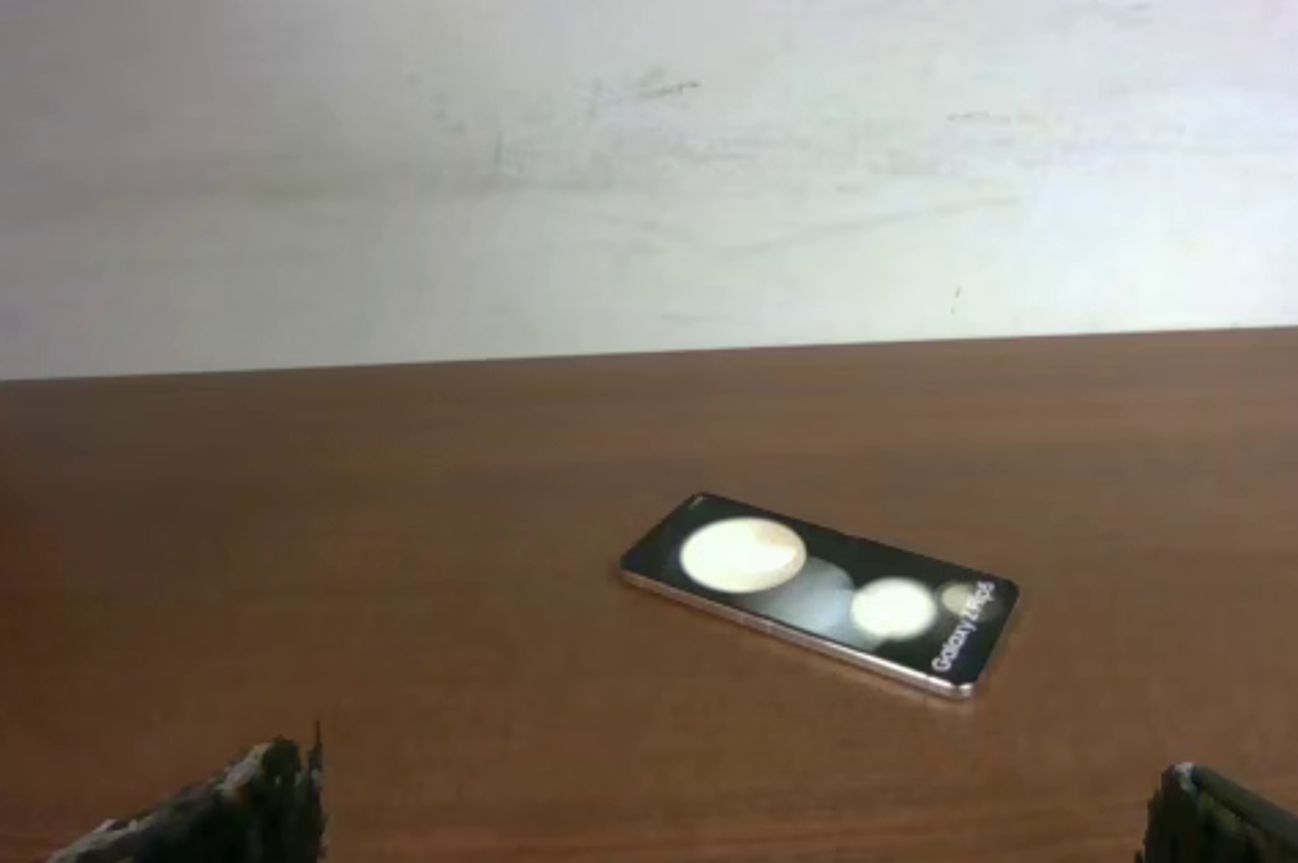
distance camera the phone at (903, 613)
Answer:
14 inches
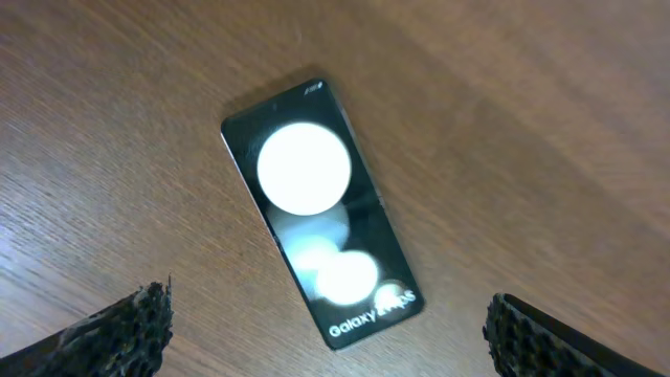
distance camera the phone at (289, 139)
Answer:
8 inches
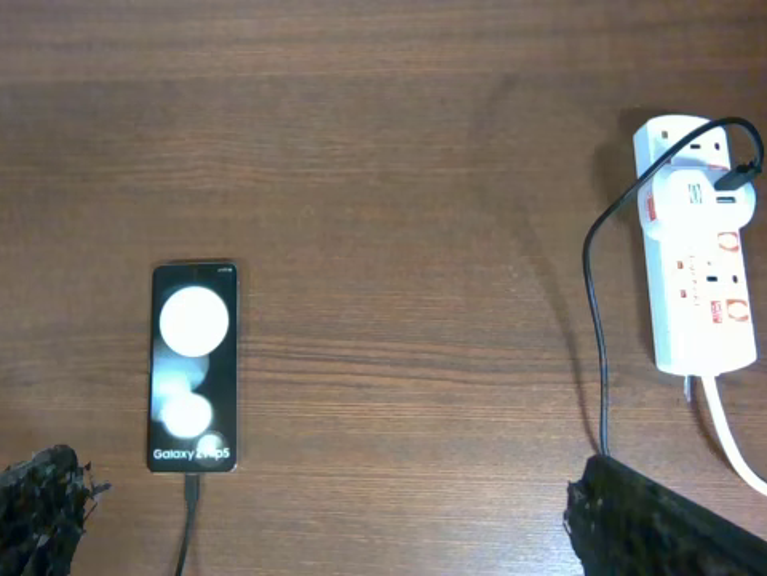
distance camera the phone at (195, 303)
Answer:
17 inches
